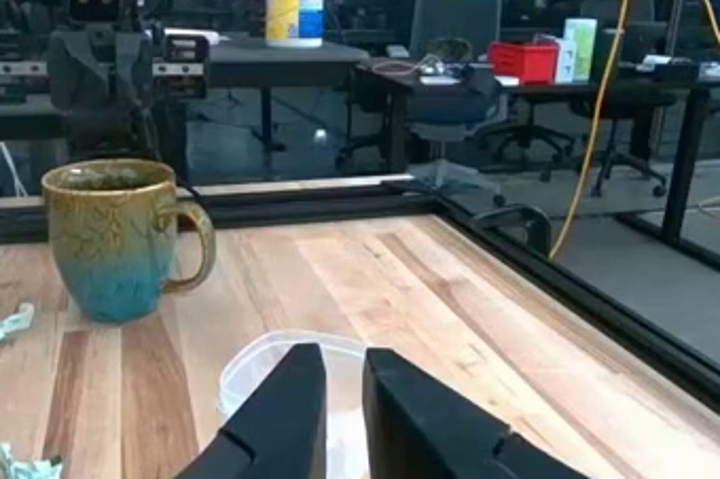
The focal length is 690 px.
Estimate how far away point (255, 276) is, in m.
0.638
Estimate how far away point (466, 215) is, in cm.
75.0
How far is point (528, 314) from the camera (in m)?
0.559
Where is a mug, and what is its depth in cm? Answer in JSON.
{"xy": [113, 206], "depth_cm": 49.0}
